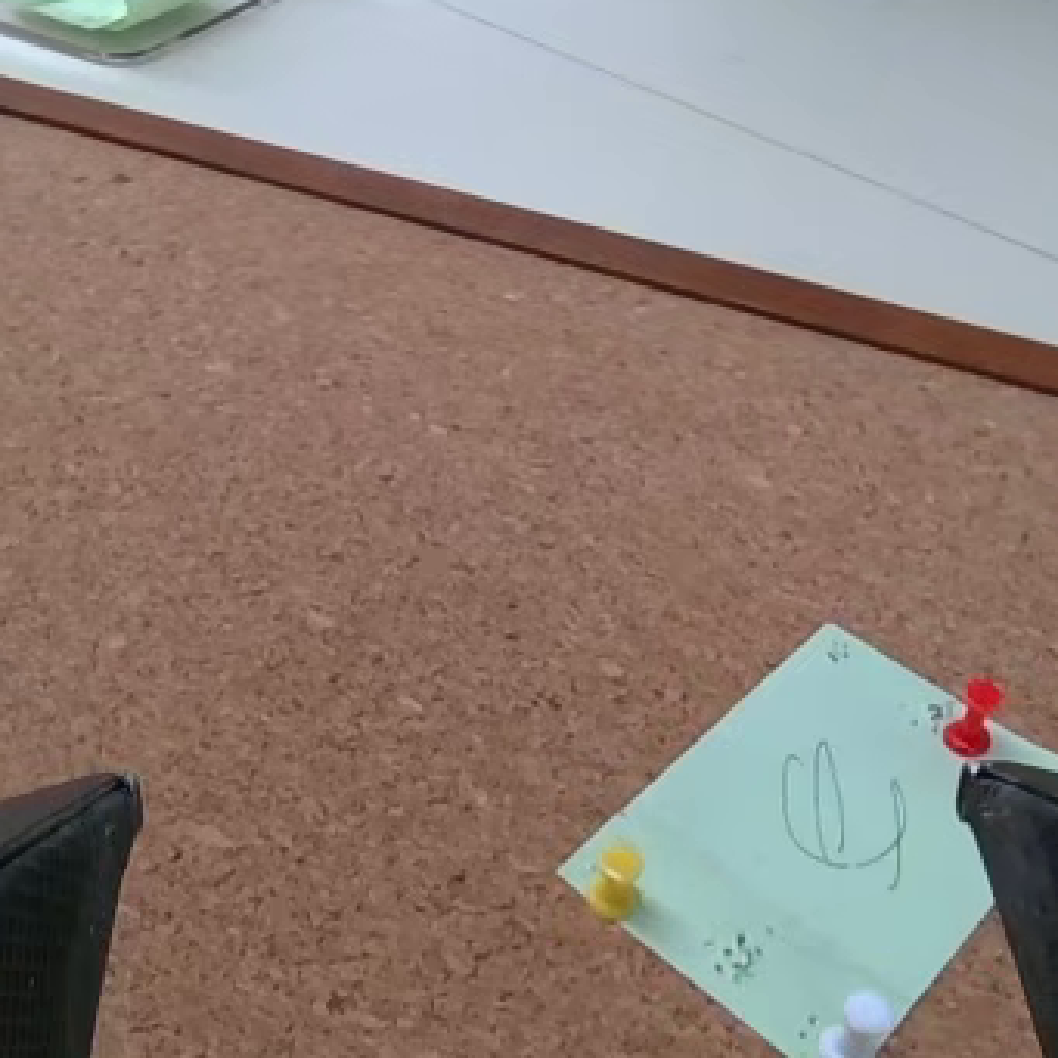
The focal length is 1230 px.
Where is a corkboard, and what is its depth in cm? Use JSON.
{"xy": [327, 578], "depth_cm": 22.6}
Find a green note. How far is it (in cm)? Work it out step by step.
Location: (823, 851)
Edge pixels: (699, 742), (959, 948)
Apparent size = √((959 - 699)² + (948 - 742)²) = 332 px
True size ≈ 5.0 cm
Distance = focal length × true size / apparent size = 1230 × 5.0 / 332 = 18.5 cm
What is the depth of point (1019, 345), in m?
0.280
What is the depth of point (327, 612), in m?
0.220
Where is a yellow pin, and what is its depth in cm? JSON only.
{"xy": [612, 876], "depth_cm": 17.5}
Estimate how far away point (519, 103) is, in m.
0.401
